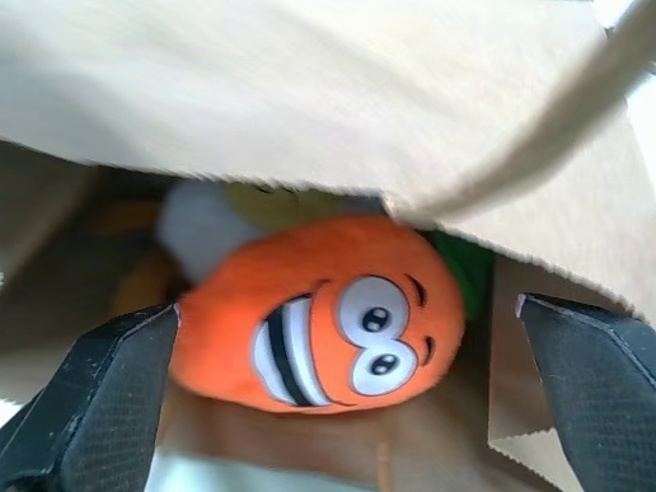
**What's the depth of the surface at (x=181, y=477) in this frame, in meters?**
0.15

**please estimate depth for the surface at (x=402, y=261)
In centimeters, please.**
13

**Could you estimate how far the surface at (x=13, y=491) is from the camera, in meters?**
0.05

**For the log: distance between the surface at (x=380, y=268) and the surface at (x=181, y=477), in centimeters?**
9

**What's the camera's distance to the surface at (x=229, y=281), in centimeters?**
13

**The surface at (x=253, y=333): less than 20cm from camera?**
Yes.

